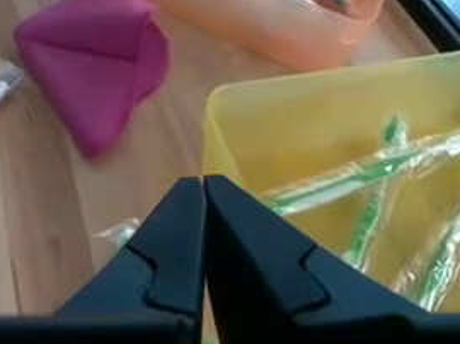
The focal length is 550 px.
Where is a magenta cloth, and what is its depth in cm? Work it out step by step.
Location: (91, 41)
Endpoints: (47, 97), (156, 26)
Apparent span = √((156 − 47)² + (97 − 26)²) = 130 px
Physical span ≈ 9.5 cm
Depth = focal length × physical span ÷ apparent span = 550 × 9.5 ÷ 130 = 40.2 cm
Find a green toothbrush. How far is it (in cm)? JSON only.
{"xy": [394, 135], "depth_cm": 37.0}
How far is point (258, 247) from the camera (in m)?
0.073
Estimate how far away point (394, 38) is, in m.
0.464
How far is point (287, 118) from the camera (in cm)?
34.5
